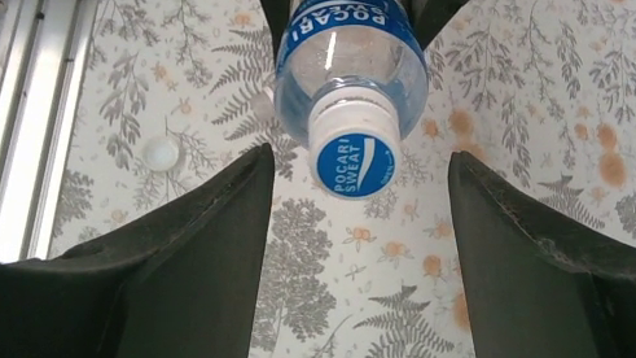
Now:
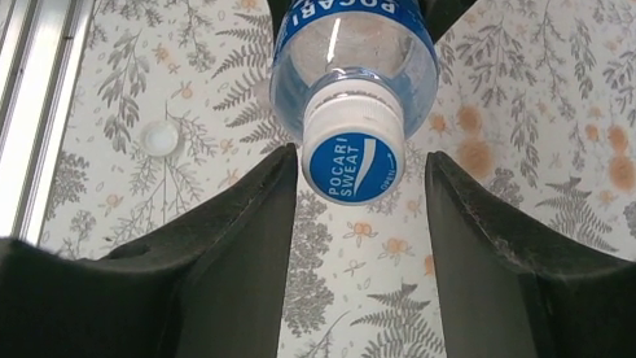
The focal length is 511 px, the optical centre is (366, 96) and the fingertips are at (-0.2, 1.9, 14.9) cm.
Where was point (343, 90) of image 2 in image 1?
[343, 96]
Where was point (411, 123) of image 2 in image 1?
[405, 125]
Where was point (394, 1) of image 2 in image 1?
[384, 14]
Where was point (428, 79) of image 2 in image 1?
[419, 83]
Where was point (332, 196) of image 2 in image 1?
[338, 192]
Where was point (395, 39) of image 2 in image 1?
[387, 48]
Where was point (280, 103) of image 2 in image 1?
[284, 112]
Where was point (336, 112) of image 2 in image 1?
[337, 116]
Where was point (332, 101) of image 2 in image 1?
[333, 107]
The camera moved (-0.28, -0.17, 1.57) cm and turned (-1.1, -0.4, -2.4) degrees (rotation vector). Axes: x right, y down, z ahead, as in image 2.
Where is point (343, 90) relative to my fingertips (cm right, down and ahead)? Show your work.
Match in image 1: (343, 96)
Lens distortion: small
With the camera's turn undone = (343, 96) rotated by (1.1, 0.4, 2.4) degrees = (347, 85)
Shift in y = 85 - 90 = -5 px, too small to triangulate
Estimated depth ~ 14.6 cm
Right of the camera = (x - centre x) * depth / focal length = (343 - 366) * 14.6 / 511 = -0.7 cm
Down from the camera = (y - centre y) * depth / focal length = (90 - 96) * 14.6 / 511 = -0.2 cm
Offset = (right, down, depth) - fingertips = (-0.7, -0.2, 14.6) - (-0.2, 1.9, 14.9) = (-0.5, -2.1, -0.3) cm
Is that point where the fingertips would close? maybe
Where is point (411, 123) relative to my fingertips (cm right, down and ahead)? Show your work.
Match in image 1: (405, 125)
Lens distortion: small
With the camera's turn undone = (405, 125) rotated by (1.1, 0.4, 2.4) degrees = (408, 117)
Shift in y = 117 - 123 = -6 px, too small to triangulate
Estimated depth ~ 18.8 cm
Right of the camera = (x - centre x) * depth / focal length = (411 - 366) * 18.8 / 511 = 1.7 cm
Down from the camera = (y - centre y) * depth / focal length = (123 - 96) * 18.8 / 511 = 1.0 cm
Offset = (right, down, depth) - fingertips = (1.7, 1.0, 18.8) - (-0.2, 1.9, 14.9) = (1.9, -0.9, 3.9) cm
Is that point where the fingertips would close? no
